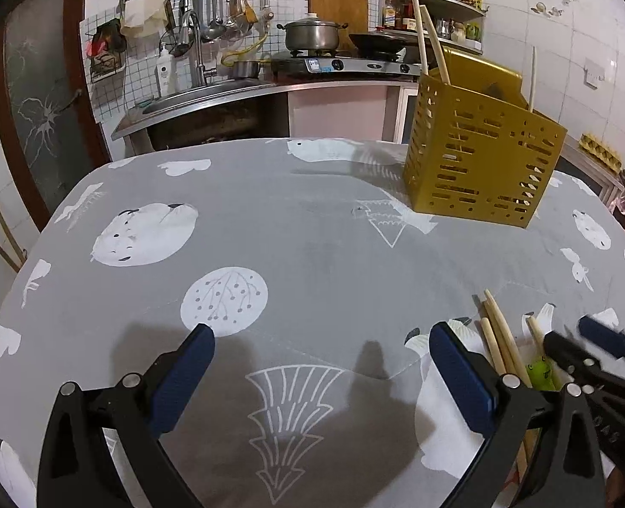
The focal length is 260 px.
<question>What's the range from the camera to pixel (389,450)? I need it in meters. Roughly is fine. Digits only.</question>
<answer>0.10</answer>
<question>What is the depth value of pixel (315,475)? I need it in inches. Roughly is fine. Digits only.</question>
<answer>4</answer>
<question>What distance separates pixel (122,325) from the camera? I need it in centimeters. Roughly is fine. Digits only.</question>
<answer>15</answer>
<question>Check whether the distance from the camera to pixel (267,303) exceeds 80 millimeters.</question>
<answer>yes</answer>
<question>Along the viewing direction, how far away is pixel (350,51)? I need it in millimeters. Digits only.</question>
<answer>1194</answer>
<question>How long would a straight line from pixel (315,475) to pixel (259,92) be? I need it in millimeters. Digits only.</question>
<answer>929</answer>
